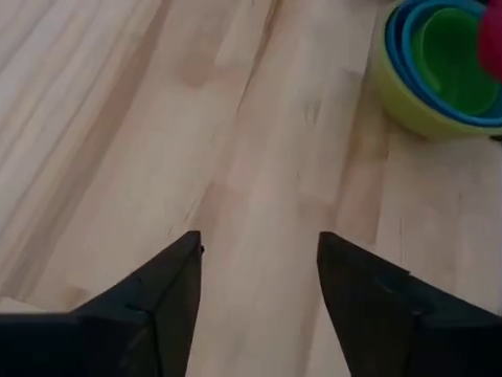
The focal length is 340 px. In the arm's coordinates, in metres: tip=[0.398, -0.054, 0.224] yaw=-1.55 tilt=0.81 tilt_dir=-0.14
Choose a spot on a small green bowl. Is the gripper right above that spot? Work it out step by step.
Small green bowl: pixel (453, 73)
Going straight down, the gripper lands at: (209, 316)
Gap right in the picture ~ 0.259 m
Gap up in the picture ~ 0.250 m
Picture right, in the arm's axes = (cos(yaw), sin(yaw)) = (cos(-1.55), sin(-1.55)) = (0.021, -1.000)
Picture up, in the arm's axes = (-sin(yaw), cos(yaw)) = (1.000, 0.021)
Move = gap right * picture right + gap up * picture up = 0.259 * (0.021, -1.000) + 0.250 * (1.000, 0.021) = (0.255, -0.254) m
Target = tip + move = (0.398, -0.054) + (0.255, -0.254) = (0.653, -0.308) m
Distance to move = sqrt(0.255**2 + (-0.254)**2) = 0.360 m
Lined up (within 0.02 m)? 0.360 >= 0.02, so no
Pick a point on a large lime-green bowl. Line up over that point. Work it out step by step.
Large lime-green bowl: pixel (406, 108)
Going straight down, the gripper lands at: (209, 316)
Gap right in the picture ~ 0.189 m
Gap up in the picture ~ 0.194 m
Picture right, in the arm's axes = (cos(yaw), sin(yaw)) = (cos(-1.55), sin(-1.55)) = (0.021, -1.000)
Picture up, in the arm's axes = (-sin(yaw), cos(yaw)) = (1.000, 0.021)
Move = gap right * picture right + gap up * picture up = 0.189 * (0.021, -1.000) + 0.194 * (1.000, 0.021) = (0.198, -0.185) m
Target = tip + move = (0.398, -0.054) + (0.198, -0.185) = (0.596, -0.239) m
Distance to move = sqrt(0.198**2 + (-0.185)**2) = 0.271 m
Already lined up (within 0.02 m)? 0.271 >= 0.02, so no
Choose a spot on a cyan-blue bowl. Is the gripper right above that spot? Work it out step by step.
Cyan-blue bowl: pixel (497, 115)
Going straight down, the gripper lands at: (209, 316)
Gap right in the picture ~ 0.273 m
Gap up in the picture ~ 0.180 m
Picture right, in the arm's axes = (cos(yaw), sin(yaw)) = (cos(-1.55), sin(-1.55)) = (0.021, -1.000)
Picture up, in the arm's axes = (-sin(yaw), cos(yaw)) = (1.000, 0.021)
Move = gap right * picture right + gap up * picture up = 0.273 * (0.021, -1.000) + 0.180 * (1.000, 0.021) = (0.186, -0.269) m
Target = tip + move = (0.398, -0.054) + (0.186, -0.269) = (0.584, -0.323) m
Distance to move = sqrt(0.186**2 + (-0.269)**2) = 0.327 m
Lined up (within 0.02 m)? 0.327 >= 0.02, so no
